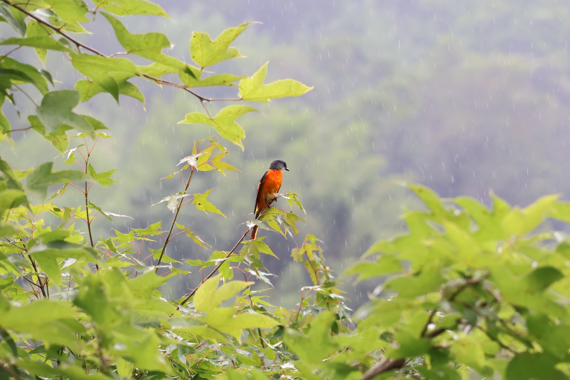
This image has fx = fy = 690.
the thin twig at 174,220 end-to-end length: 0.24 m.
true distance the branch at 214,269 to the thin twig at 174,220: 0.14 m.
